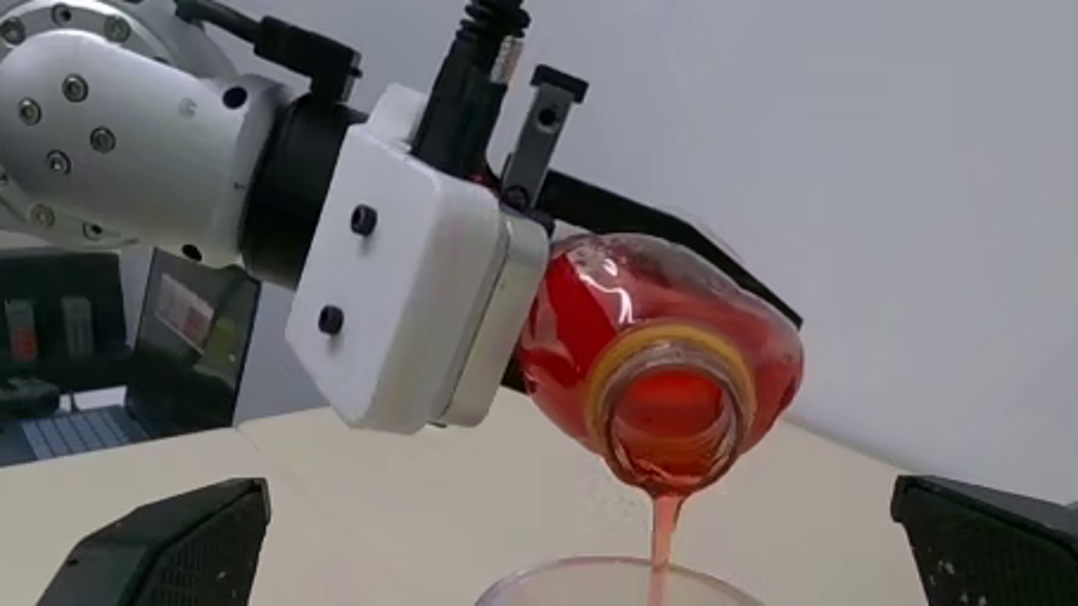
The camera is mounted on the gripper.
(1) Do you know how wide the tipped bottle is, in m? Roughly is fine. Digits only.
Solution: 0.05
